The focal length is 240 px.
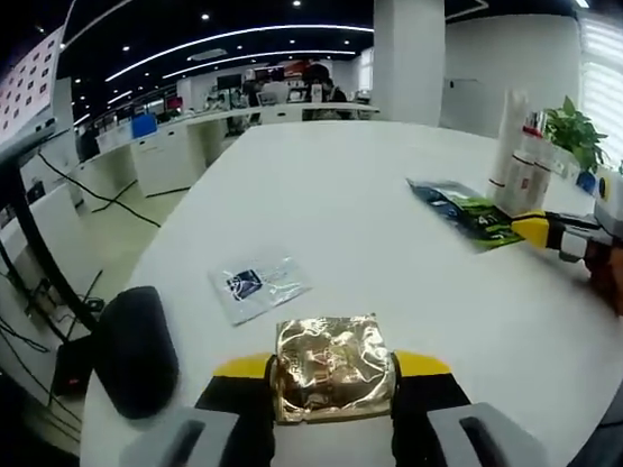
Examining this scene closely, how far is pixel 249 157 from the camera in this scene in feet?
1.513

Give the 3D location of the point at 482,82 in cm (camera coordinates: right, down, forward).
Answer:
(213.8, -201.6, 200.1)

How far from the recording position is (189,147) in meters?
2.067

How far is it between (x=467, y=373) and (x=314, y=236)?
166mm

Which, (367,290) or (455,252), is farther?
(455,252)

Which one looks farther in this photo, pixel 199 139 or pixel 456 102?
pixel 456 102

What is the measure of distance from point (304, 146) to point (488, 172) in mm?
417

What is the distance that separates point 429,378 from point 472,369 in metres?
0.058

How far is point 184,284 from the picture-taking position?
6.66 inches

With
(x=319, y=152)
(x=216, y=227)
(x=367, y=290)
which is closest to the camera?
(x=367, y=290)

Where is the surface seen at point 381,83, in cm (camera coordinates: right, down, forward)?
(81.2, -185.8, 240.9)

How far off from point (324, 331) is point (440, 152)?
0.558m

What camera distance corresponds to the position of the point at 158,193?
7.247 feet

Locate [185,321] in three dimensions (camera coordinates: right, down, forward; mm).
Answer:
(-88, 59, 139)

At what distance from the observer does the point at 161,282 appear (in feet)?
0.559

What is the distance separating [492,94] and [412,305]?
3.308 meters

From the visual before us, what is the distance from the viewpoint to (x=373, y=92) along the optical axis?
8.694ft

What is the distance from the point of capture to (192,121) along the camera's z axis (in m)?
2.011

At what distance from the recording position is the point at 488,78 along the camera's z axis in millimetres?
1862

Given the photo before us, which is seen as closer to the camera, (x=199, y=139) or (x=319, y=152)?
(x=319, y=152)

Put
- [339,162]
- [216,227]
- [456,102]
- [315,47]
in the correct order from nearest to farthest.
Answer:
[216,227]
[339,162]
[456,102]
[315,47]

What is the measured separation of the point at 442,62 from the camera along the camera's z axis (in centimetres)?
192.2

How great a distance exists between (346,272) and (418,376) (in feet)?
0.347
